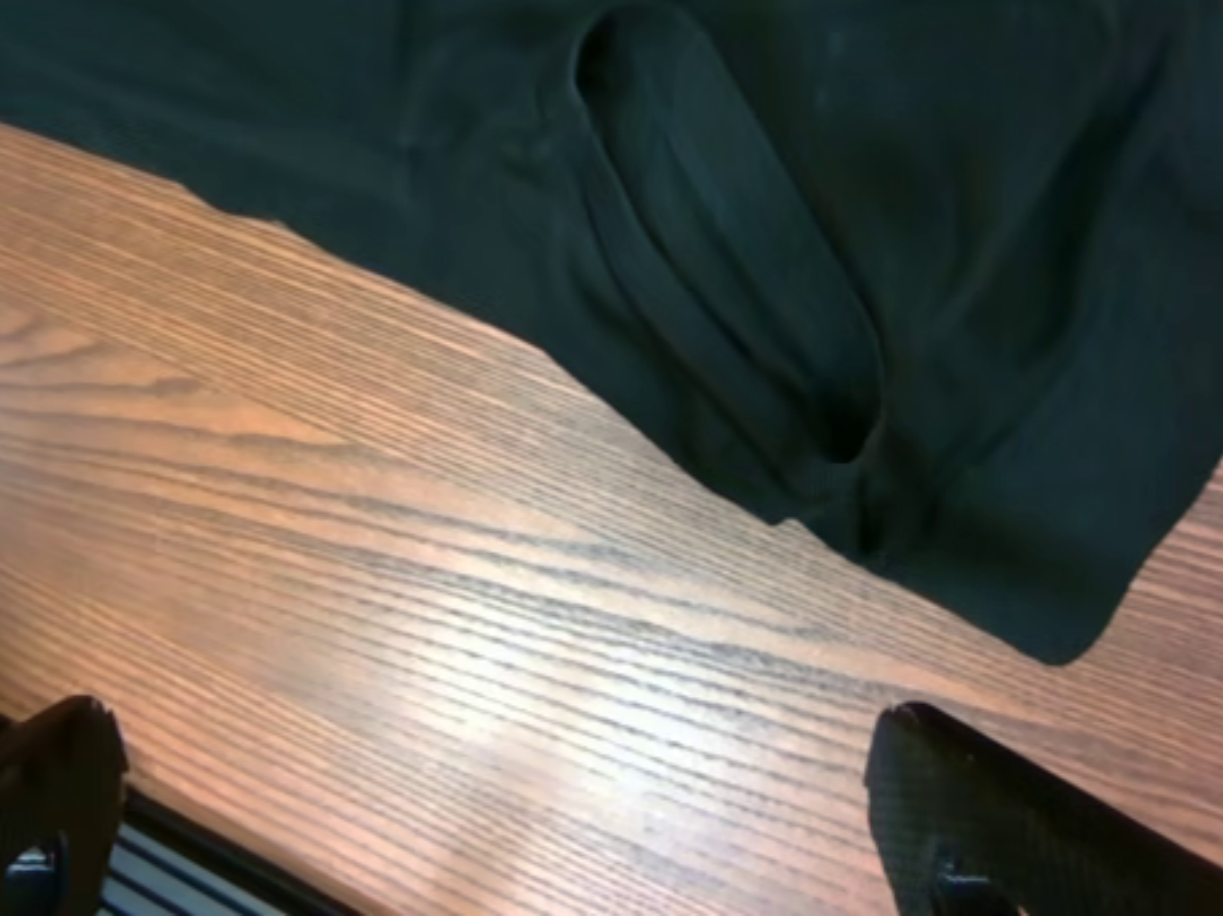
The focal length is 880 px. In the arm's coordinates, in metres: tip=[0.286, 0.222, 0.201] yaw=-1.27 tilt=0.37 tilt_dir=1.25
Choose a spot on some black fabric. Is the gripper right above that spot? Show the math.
Black fabric: pixel (882, 198)
Where the gripper would land: (686, 405)
Error right in the picture ≈ 0.054 m
Error up in the picture ≈ 0.066 m
Picture right, in the arm's axes = (cos(yaw), sin(yaw)) = (cos(-1.27), sin(-1.27)) = (0.296, -0.955)
Picture up, in the arm's axes = (-sin(yaw), cos(yaw)) = (0.955, 0.296)
Move = error right × picture right + error up × picture up = 0.054 × (0.296, -0.955) + 0.066 × (0.955, 0.296) = (0.079, -0.032) m
Goal = tip + move = (0.286, 0.222) + (0.079, -0.032) = (0.365, 0.190) m
Length of the move = √(0.079² + (-0.032)²) = 0.085 m
Lined up (within 0.02 m)? 0.085 ≥ 0.02, so no
